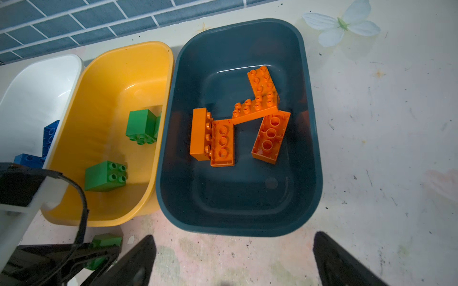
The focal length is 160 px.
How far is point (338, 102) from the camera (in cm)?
22.7
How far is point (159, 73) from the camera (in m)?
0.292
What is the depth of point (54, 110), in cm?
33.5
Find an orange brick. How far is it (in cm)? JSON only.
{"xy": [271, 134], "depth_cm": 21.0}
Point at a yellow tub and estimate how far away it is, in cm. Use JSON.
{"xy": [124, 80], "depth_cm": 29.8}
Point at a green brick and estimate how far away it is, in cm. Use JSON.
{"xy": [105, 177], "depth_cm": 22.4}
